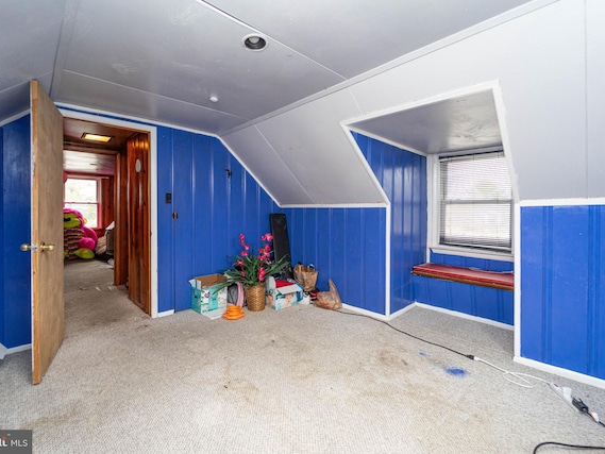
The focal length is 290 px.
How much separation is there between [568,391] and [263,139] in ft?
11.1

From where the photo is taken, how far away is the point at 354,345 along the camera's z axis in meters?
2.62

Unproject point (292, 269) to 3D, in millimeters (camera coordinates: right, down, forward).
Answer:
(-142, 614, 4213)

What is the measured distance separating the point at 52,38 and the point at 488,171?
4.18 m

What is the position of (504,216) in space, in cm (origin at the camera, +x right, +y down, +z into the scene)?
(238, -12, 348)

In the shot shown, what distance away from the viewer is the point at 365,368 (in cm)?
223

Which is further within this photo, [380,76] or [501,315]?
[501,315]

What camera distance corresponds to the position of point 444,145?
11.3 ft

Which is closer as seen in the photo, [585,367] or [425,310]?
[585,367]

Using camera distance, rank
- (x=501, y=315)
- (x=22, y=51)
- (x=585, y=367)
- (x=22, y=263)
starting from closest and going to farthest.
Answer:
(x=22, y=51)
(x=585, y=367)
(x=22, y=263)
(x=501, y=315)

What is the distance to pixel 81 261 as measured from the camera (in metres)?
6.92

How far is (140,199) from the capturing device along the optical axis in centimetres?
351

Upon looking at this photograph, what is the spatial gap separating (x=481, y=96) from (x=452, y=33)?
0.54 meters

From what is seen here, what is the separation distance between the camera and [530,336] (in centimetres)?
233

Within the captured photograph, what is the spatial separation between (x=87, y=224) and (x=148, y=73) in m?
8.35

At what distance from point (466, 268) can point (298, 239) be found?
7.28 feet

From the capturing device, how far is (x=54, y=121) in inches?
91.9

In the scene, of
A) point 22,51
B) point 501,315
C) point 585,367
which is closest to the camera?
point 22,51

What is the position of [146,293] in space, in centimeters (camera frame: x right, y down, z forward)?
(-183, 78, 339)

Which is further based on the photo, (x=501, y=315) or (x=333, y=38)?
(x=501, y=315)

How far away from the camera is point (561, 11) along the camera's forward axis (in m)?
1.43

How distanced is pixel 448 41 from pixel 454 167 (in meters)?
2.43

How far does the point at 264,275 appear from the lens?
12.0 feet
